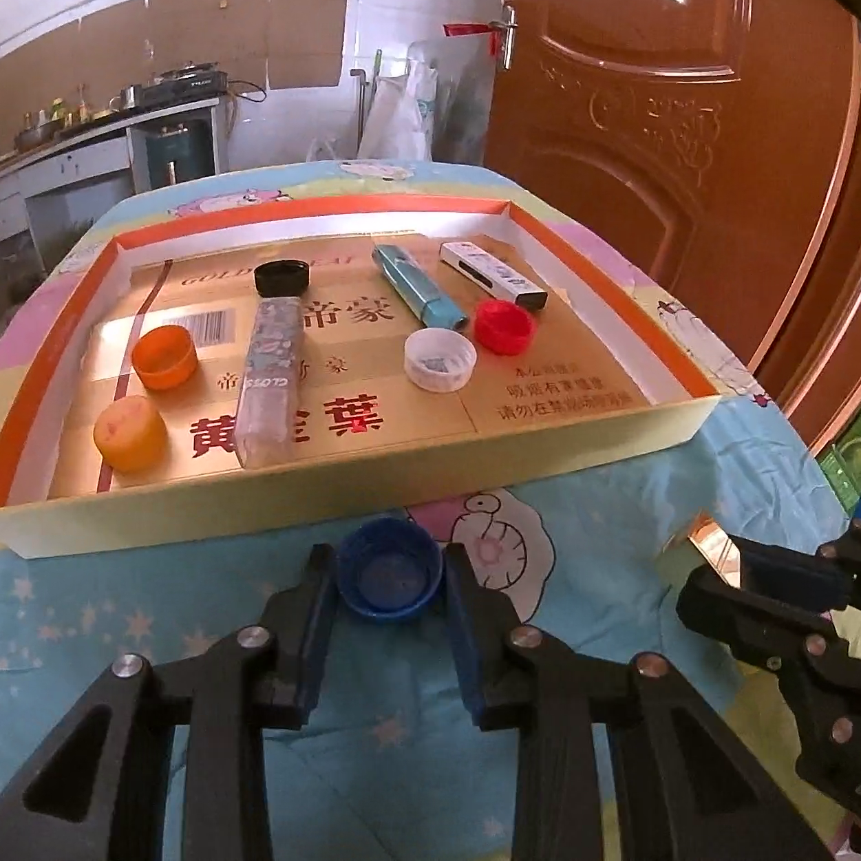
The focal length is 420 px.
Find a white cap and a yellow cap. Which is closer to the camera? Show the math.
White cap: pixel (440, 359), depth ≈ 17.4 cm
Yellow cap: pixel (131, 435), depth ≈ 13.8 cm
Depths: 13.8 < 17.4
Closer: yellow cap
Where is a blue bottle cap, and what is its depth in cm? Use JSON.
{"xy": [389, 572], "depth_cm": 11.7}
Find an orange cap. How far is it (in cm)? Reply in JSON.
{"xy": [165, 357], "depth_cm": 16.7}
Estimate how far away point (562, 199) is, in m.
0.69
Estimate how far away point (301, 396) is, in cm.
17.0
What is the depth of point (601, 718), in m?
0.06
